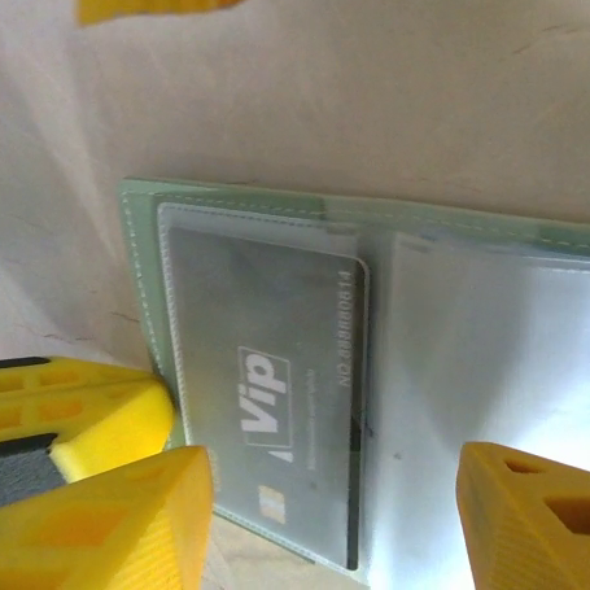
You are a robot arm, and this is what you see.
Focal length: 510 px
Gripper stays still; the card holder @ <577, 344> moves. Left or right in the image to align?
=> Left
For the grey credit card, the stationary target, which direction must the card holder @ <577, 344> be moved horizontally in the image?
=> Left
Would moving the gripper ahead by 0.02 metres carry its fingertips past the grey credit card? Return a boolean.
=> False
